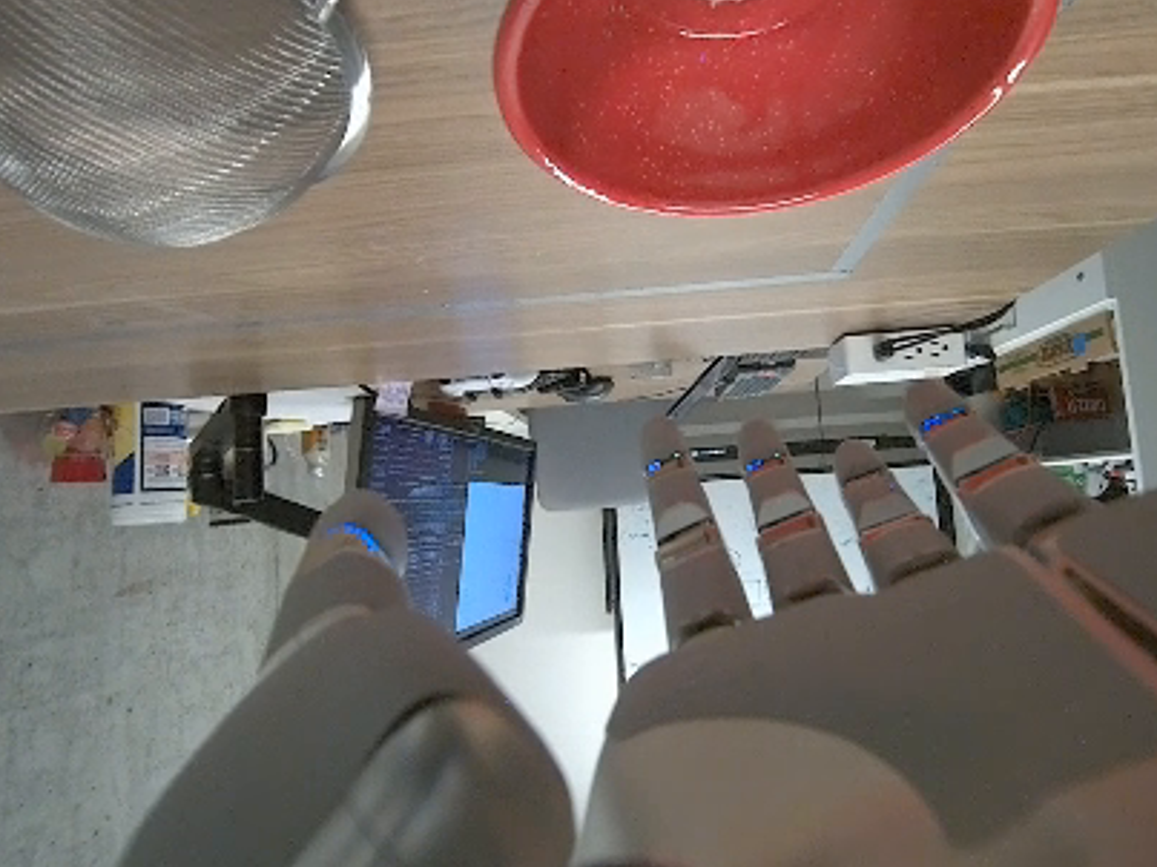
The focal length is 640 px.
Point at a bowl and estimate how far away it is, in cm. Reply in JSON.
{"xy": [779, 38], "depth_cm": 24.9}
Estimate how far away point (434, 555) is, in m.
1.02
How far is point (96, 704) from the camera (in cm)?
121.6
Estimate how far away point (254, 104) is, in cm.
21.5
